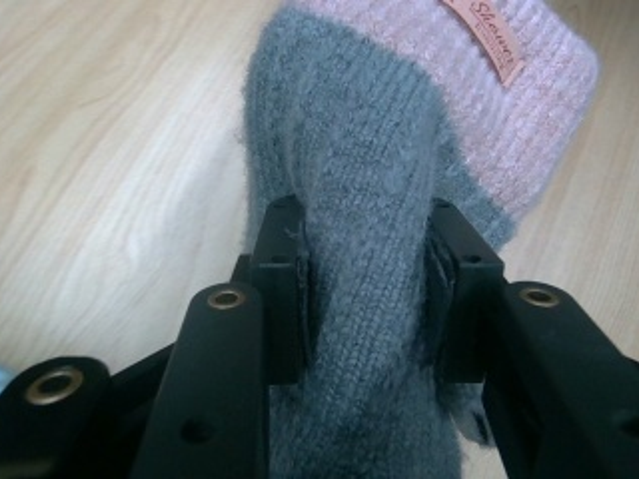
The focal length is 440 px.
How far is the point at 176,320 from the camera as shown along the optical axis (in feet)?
0.720

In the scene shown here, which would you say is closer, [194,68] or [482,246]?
[482,246]

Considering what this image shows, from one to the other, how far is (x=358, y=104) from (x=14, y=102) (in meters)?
0.253

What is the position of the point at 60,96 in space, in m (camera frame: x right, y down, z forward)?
(-0.151, -0.083, 0.255)

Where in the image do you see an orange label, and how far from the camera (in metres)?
(488, 32), 0.095 metres

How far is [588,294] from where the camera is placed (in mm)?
232

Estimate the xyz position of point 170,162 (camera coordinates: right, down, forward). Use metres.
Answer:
(-0.083, -0.043, 0.245)

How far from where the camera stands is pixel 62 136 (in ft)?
0.813

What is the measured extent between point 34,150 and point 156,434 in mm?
251

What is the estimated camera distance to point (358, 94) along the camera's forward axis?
0.289 ft

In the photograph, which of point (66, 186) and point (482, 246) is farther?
point (66, 186)

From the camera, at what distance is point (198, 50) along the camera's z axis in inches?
10.52

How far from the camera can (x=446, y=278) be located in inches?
3.19

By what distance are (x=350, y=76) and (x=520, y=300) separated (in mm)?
54

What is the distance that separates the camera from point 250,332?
6.7 cm

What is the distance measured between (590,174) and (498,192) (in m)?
0.194

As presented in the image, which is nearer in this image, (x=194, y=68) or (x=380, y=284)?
(x=380, y=284)

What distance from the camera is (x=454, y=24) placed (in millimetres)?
94

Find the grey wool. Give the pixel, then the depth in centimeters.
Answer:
(366, 290), 8.4 centimeters
